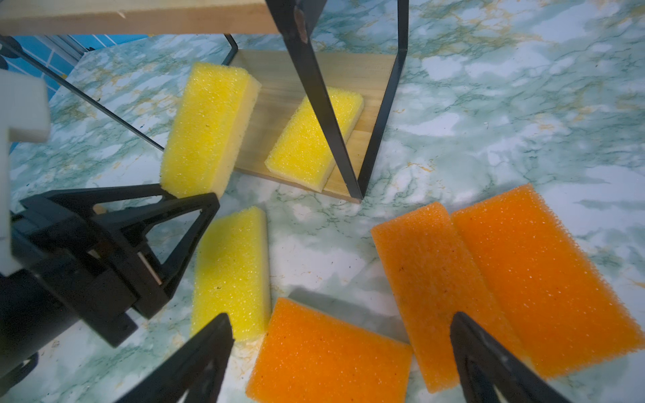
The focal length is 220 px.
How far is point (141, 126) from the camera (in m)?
0.379
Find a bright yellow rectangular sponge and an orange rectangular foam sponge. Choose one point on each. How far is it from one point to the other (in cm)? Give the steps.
Bright yellow rectangular sponge: at (231, 270), depth ≈ 21.7 cm
Orange rectangular foam sponge: at (572, 322), depth ≈ 14.8 cm
Difference in the image plane ≈ 25.7 cm
Depth difference = 21.7 - 14.8 = 6.9 cm
Distance = √(difference in the image plane² + depth difference²) = √(25.7² + 6.9²) = 26.6 cm
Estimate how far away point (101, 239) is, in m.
0.129
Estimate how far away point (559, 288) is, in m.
0.156
